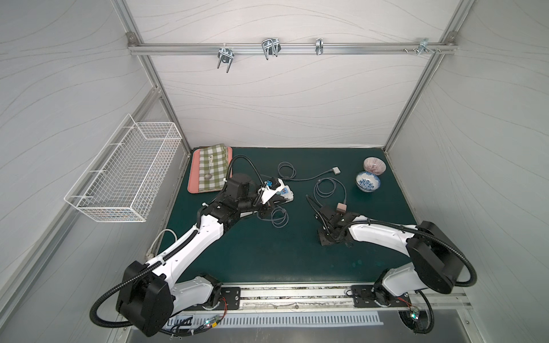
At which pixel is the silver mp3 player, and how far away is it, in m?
(336, 171), 1.118 m
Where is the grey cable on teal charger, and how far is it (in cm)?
(286, 170), 111.7 cm
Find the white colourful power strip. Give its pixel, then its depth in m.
(286, 192), 1.015 m
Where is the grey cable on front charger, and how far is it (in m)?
(279, 215), 0.956 m
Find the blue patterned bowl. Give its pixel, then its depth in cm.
(367, 182), 107.2 cm
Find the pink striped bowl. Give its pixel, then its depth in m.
(376, 166), 1.119 m
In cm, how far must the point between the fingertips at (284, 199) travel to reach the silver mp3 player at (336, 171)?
47.4
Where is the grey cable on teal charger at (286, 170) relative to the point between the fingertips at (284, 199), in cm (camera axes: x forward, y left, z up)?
36.1, -2.2, 10.1
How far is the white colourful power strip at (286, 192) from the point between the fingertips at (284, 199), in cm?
26.0
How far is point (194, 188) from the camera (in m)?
1.051
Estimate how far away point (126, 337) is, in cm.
68.4
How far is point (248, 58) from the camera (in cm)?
85.7
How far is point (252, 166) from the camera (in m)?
0.645
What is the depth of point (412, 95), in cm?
99.5
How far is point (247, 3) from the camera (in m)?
0.730
